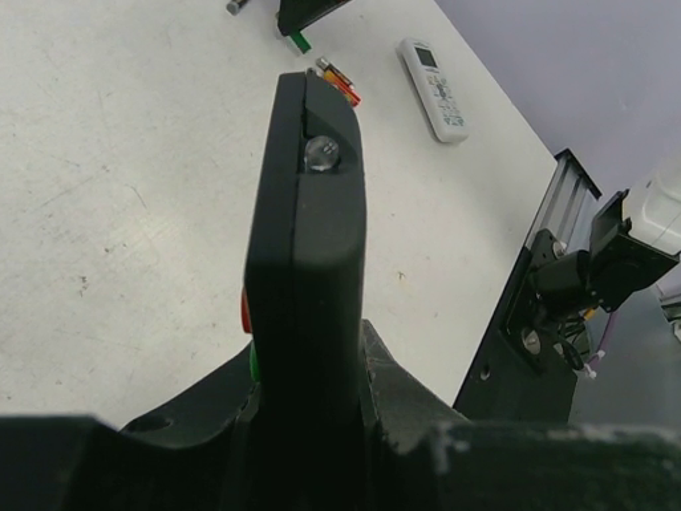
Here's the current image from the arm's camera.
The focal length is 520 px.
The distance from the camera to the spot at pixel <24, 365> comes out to 26.4 centimeters.
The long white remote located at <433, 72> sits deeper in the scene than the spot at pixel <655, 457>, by 56.2 centimeters.
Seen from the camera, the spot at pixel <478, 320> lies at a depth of 50.8 centimeters.
